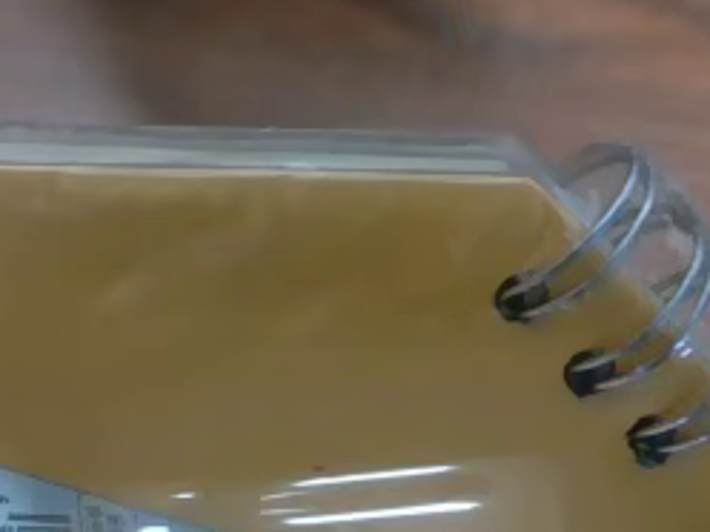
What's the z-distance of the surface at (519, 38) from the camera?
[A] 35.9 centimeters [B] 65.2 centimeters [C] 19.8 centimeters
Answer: [C]
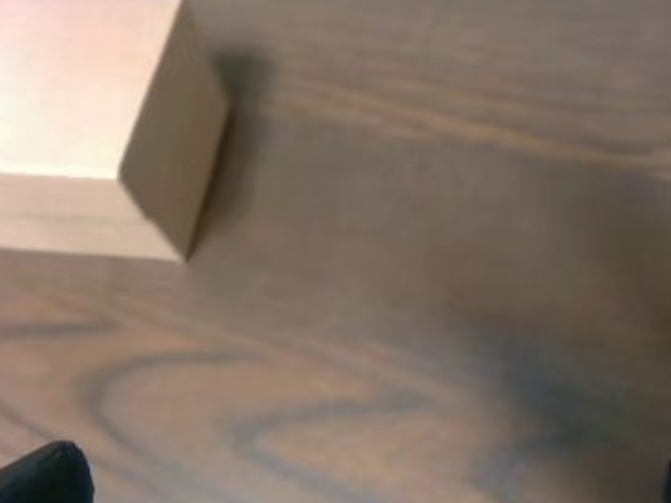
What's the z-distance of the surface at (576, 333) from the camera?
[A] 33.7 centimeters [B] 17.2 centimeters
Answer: [A]
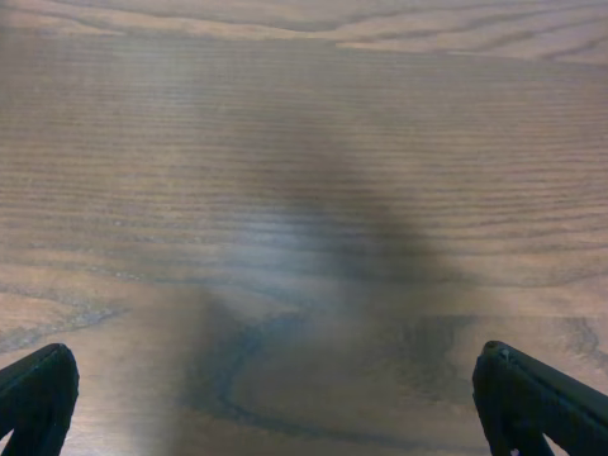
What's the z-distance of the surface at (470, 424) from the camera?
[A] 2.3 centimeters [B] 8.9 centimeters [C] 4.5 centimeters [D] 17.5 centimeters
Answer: [D]
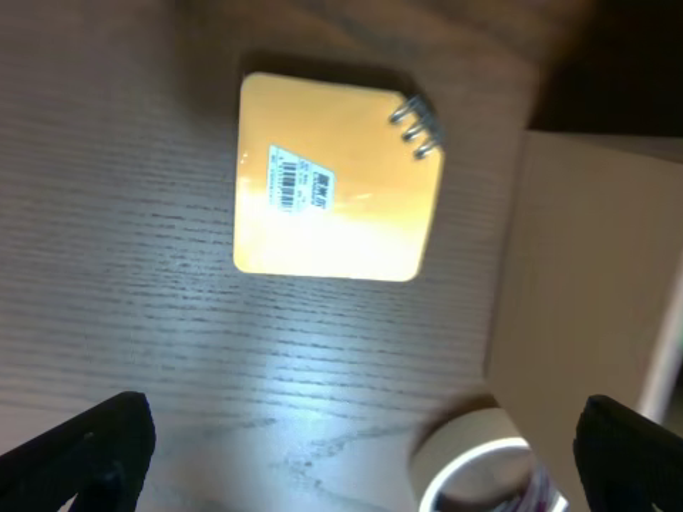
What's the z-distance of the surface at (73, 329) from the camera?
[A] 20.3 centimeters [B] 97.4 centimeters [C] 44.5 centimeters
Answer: [A]
